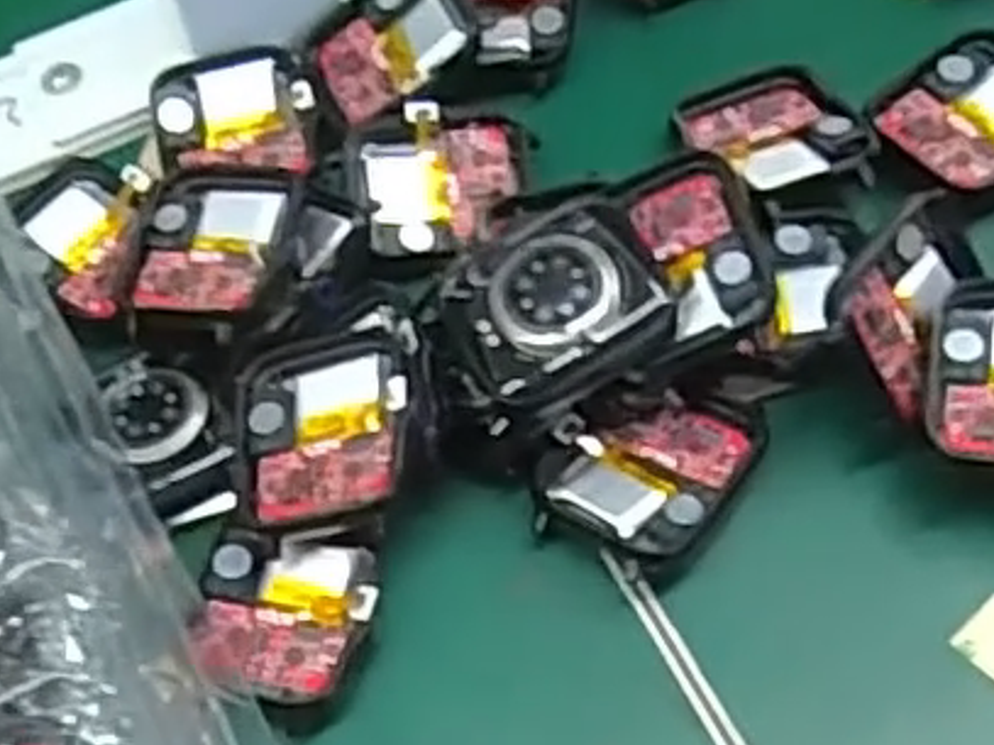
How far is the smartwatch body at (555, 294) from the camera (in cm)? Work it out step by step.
Edges: (448, 367), (649, 256)
Physical span ≈ 4.6 cm
Span in the image = √((649 − 448)² + (367 − 256)²) = 230 px
Focal length ≈ 1410 px
Depth = focal length × physical span / span in the image = 1410 × 4.6 / 230 = 28.2 cm
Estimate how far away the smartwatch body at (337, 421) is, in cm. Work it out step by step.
Edges: (327, 343), (327, 526)
Physical span ≈ 3.7 cm
Span in the image = 526 − 343 = 183 px
Depth = focal length × physical span / span in the image = 1410 × 3.7 / 183 = 28.5 cm
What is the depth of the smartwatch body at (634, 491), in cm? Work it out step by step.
Edges: (555, 435), (726, 512)
Physical span ≈ 3.8 cm
Span in the image = √((726 − 555)² + (512 − 435)²) = 188 px
Depth = focal length × physical span / span in the image = 1410 × 3.8 / 188 = 28.5 cm
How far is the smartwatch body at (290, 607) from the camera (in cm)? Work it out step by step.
Edges: (292, 534), (292, 711)
Physical span ≈ 3.5 cm
Span in the image = 711 − 534 = 177 px
Depth = focal length × physical span / span in the image = 1410 × 3.5 / 177 = 27.9 cm
